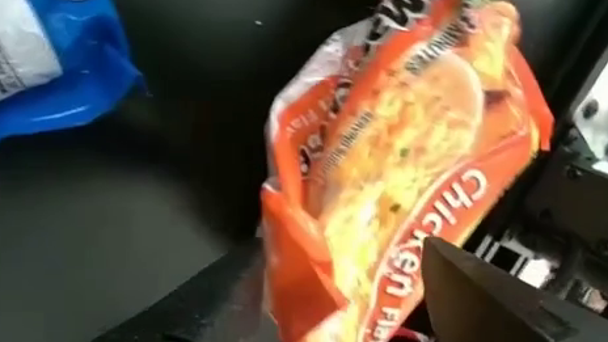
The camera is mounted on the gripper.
What's the distance to point (227, 261) from the camera position?
Approx. 9 cm.
closest to cam between point (313, 235) and point (454, 233)?
Point (313, 235).
Which object lies further away from the lens, point (233, 8) or point (205, 294)?
Point (233, 8).
From where this photo was taken, how far away is point (387, 180)?
Approx. 12 cm.
Work out how far point (13, 83) is from the camera's viewpoint.
Approx. 8 cm.
